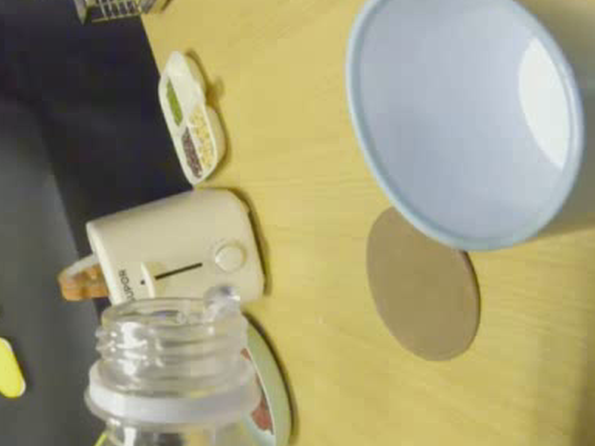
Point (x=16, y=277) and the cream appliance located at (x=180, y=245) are 39.4 centimetres apart.
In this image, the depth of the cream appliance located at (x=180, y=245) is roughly 46.0 centimetres.
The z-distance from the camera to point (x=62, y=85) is 71.4 centimetres.
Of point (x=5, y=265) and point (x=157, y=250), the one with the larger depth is point (x=5, y=265).
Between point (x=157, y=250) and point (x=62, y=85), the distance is 45.5 centimetres.
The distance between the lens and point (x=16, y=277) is 68.0 centimetres.
